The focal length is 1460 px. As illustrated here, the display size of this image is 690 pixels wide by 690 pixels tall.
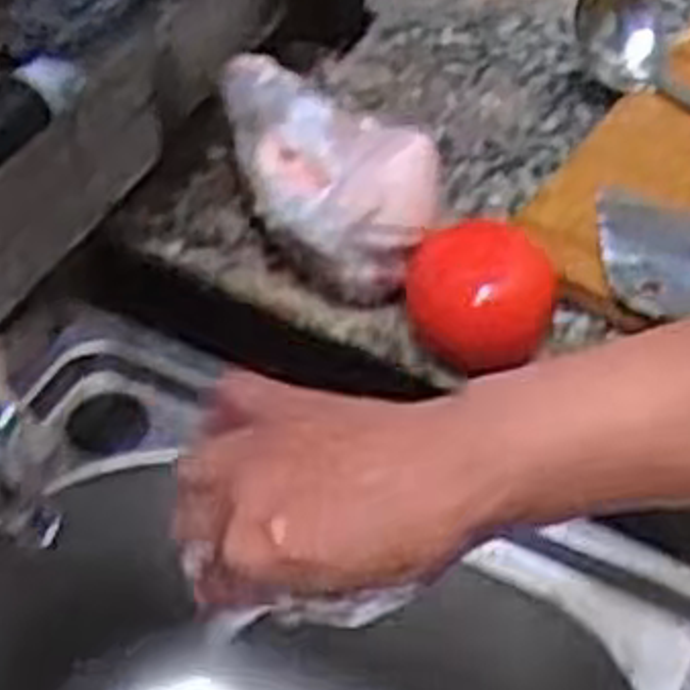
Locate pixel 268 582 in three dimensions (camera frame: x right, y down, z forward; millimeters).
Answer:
(-24, 78, 492)

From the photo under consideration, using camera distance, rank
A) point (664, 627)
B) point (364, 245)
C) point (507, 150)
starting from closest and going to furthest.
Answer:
point (664, 627) < point (364, 245) < point (507, 150)

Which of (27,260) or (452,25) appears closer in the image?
(27,260)

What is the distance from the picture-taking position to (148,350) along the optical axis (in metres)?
0.69

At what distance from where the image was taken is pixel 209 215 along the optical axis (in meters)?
0.75

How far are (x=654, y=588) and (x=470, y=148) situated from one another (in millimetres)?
278

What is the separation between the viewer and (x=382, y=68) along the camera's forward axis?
828 millimetres

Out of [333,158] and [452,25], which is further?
[452,25]

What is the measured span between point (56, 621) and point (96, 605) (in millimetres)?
20

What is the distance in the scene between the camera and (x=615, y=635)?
0.61m

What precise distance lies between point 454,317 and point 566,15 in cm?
27.7

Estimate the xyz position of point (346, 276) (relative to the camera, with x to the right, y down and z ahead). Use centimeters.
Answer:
(0.1, -3.2, 69.0)

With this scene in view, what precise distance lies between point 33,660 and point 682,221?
1.252 feet

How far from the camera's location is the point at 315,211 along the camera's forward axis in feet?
2.18

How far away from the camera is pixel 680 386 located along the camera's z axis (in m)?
0.45

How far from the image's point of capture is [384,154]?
2.153 ft

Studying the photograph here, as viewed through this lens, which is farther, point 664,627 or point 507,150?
point 507,150

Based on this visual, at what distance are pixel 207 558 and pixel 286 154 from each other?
0.23m

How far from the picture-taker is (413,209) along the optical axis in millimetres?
671

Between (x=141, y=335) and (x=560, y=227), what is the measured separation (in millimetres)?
209

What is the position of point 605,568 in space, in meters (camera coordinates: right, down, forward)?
(0.110, 0.094, 0.619)

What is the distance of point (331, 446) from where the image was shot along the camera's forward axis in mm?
501

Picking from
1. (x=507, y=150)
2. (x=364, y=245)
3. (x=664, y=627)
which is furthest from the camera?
(x=507, y=150)
